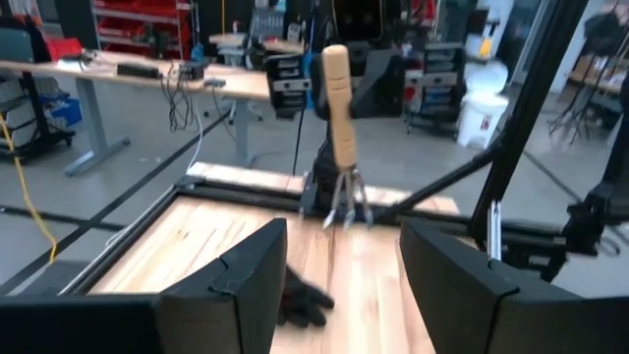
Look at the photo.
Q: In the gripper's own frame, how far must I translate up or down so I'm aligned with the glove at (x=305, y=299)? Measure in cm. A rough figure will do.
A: down by 29
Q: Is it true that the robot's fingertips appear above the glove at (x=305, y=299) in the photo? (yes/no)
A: Yes
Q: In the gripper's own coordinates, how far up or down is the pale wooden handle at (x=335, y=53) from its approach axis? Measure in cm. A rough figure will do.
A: up by 6
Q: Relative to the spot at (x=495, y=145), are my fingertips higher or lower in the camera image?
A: Lower
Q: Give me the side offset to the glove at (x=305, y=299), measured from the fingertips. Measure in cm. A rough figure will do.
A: left by 3
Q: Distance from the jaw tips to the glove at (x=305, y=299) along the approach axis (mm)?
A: 311
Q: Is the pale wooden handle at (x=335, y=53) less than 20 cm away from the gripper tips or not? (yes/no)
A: Yes
